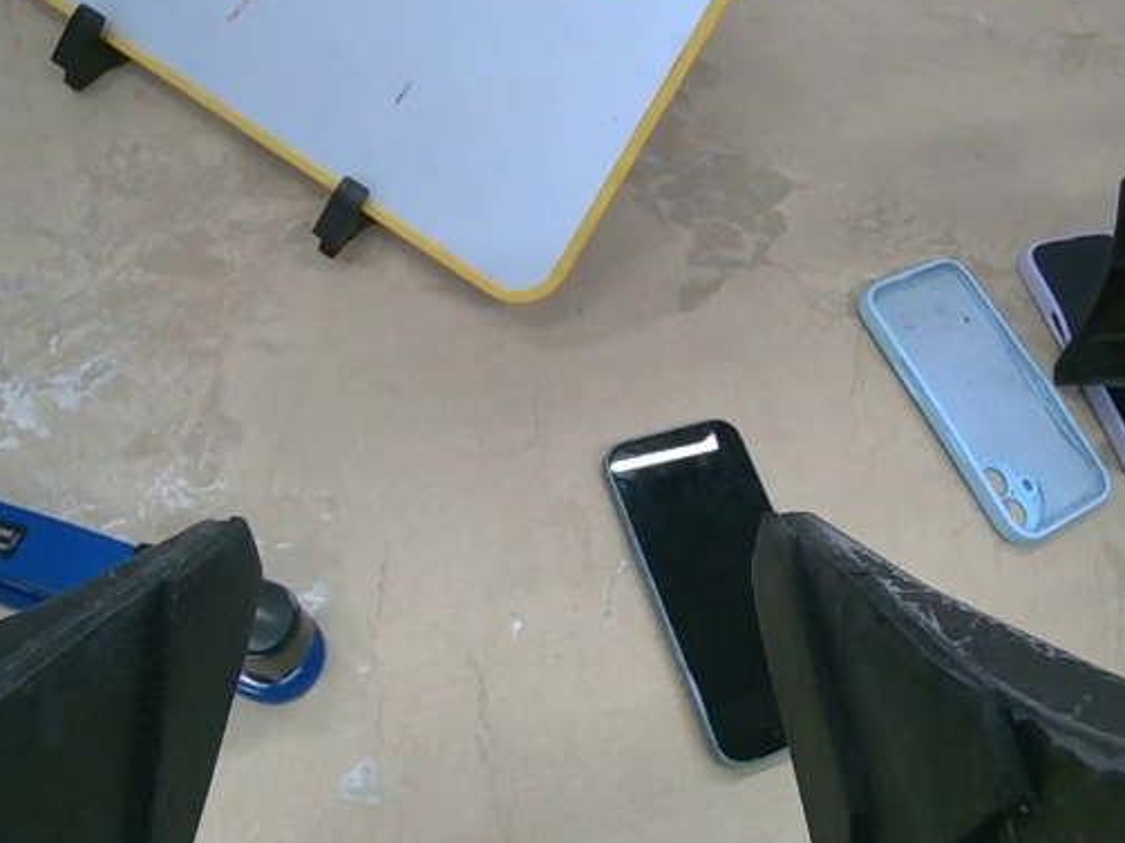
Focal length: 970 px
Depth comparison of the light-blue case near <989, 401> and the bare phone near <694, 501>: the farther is the light-blue case.
